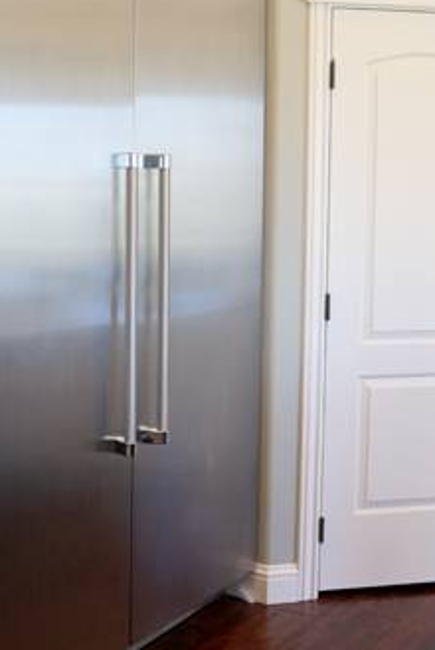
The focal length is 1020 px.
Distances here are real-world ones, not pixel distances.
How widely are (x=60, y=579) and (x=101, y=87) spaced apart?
131 cm

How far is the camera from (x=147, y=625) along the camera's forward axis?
3.13 m

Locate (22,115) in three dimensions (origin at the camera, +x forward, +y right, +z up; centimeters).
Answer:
(244, -48, 51)

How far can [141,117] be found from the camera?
9.34ft

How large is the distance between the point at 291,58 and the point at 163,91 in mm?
692

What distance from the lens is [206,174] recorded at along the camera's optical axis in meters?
3.16

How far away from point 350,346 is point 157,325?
0.94 m

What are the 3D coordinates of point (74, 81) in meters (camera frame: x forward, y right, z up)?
(2.58, -0.37, 0.63)

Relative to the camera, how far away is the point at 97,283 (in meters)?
2.73

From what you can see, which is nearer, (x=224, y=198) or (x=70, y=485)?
(x=70, y=485)

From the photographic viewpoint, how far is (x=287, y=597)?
145 inches

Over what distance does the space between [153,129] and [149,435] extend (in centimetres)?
88

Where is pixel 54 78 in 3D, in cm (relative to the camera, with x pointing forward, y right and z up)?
(252, -41, 62)

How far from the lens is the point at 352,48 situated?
11.5ft

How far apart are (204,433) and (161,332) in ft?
1.54

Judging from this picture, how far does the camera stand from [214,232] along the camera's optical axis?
3223 mm

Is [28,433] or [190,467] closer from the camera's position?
[28,433]

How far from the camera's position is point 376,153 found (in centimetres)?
358

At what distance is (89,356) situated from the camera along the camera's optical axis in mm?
2735

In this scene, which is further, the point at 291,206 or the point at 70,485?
the point at 291,206

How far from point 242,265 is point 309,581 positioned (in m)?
1.17
